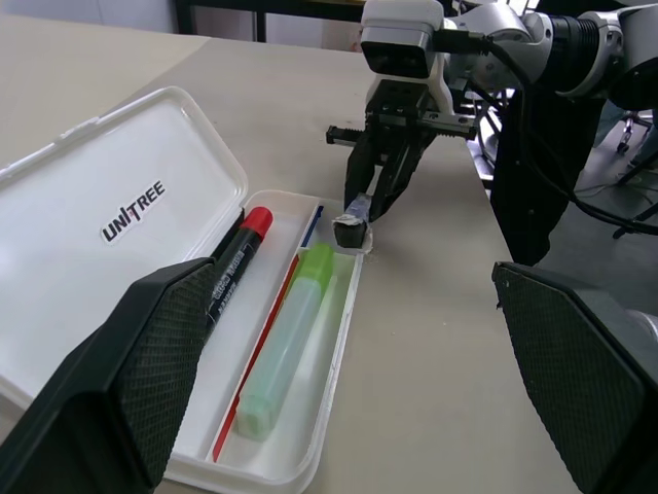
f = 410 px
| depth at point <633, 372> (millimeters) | 59 |
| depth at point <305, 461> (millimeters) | 163 |
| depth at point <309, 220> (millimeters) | 292 |
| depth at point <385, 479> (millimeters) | 167 |
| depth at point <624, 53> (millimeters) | 320 |
